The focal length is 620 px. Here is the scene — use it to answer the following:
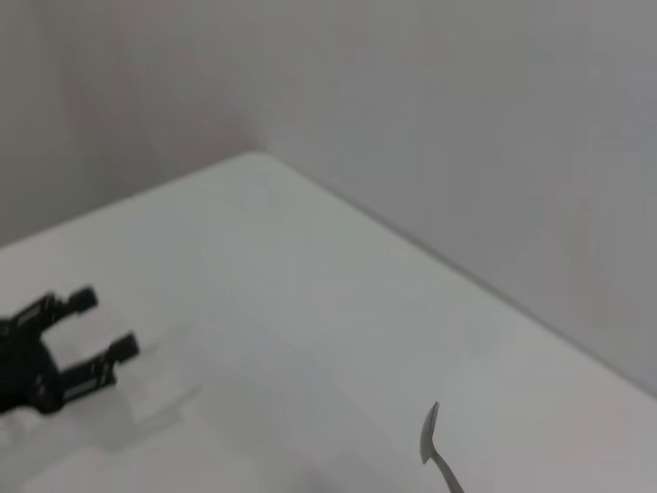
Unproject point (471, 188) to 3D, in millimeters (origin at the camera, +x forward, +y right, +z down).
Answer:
(566, 124, -54)

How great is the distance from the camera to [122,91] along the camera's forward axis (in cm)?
107.6

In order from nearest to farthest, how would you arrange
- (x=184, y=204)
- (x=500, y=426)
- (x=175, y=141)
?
(x=500, y=426) → (x=184, y=204) → (x=175, y=141)

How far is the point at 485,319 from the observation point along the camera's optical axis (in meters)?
0.580

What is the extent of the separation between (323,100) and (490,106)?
0.235 meters

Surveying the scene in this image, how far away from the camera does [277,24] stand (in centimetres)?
67.9

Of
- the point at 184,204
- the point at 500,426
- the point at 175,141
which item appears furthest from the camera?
the point at 175,141

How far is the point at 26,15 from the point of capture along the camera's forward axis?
3.382ft

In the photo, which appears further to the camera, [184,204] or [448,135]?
[184,204]

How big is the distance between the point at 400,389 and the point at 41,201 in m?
0.941

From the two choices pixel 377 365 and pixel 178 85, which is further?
pixel 178 85

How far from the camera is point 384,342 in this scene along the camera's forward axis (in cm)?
56.0

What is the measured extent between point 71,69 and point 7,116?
0.137 meters

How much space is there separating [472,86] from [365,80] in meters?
0.142

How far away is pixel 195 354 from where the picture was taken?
0.550 meters

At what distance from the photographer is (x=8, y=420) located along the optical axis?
1.639ft

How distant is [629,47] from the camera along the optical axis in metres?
0.391

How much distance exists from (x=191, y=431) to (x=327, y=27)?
400mm

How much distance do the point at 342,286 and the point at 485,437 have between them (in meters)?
0.202

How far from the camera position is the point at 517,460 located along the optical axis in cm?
47.1

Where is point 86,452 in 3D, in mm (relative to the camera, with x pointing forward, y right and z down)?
(478, -189, 156)

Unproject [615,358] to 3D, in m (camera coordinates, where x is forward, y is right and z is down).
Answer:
(0.536, 0.239, 0.095)

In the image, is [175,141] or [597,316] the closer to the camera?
[597,316]
